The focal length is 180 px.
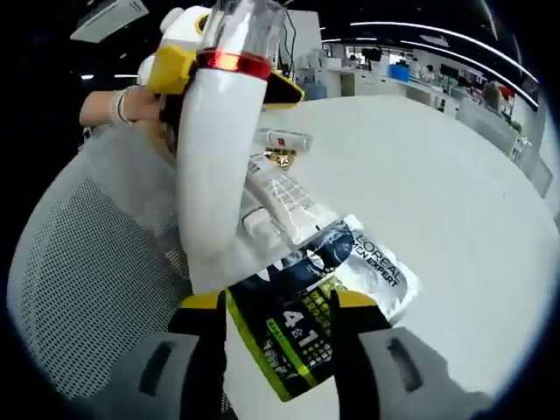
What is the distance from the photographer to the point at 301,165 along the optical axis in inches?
11.24

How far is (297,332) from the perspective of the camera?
4.70 inches

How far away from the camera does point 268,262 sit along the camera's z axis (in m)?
0.171

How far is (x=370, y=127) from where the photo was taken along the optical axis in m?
0.382

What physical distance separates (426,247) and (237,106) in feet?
0.707

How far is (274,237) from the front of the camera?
19.2cm

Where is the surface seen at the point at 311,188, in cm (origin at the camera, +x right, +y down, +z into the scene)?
(4.5, -2.8, 24.2)

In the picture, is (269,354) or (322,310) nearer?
(269,354)

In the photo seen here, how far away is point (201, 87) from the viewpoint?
6.7 centimetres

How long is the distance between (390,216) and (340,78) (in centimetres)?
393.4

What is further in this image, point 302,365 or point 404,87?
point 404,87

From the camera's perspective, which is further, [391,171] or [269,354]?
[391,171]

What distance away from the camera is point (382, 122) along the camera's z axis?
0.409m

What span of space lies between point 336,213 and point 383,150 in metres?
0.199

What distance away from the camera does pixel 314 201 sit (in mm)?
202

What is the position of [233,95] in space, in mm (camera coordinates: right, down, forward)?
(-22, -54, 74)

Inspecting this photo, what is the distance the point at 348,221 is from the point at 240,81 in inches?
6.70

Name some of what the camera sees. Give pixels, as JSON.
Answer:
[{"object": "clear packet", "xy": [284, 197]}, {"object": "counter", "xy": [455, 192]}, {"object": "tall white bottle", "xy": [220, 149]}]
